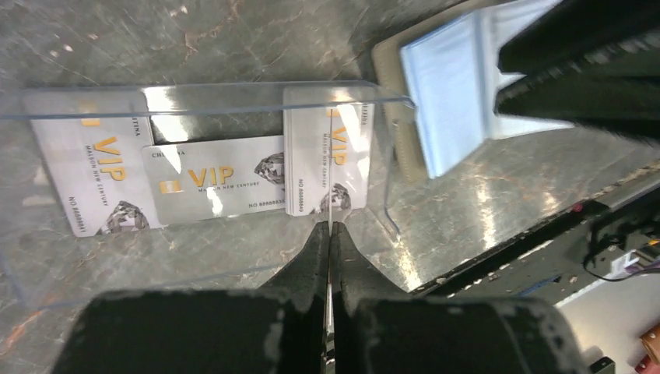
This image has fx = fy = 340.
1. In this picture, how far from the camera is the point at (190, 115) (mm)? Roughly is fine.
about 202 millimeters
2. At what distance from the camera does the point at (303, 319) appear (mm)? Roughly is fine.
about 42 millimeters
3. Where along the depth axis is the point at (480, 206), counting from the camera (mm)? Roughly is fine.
about 310 millimeters
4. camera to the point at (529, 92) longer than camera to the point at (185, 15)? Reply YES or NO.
NO
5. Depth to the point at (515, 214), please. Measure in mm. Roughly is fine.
about 329 millimeters
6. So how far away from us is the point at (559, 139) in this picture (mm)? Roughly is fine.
about 303 millimeters
